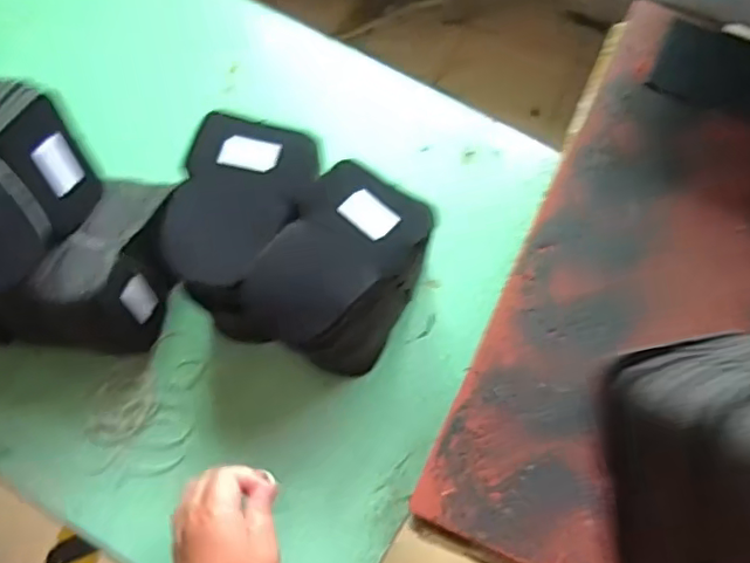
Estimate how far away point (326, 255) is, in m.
0.496
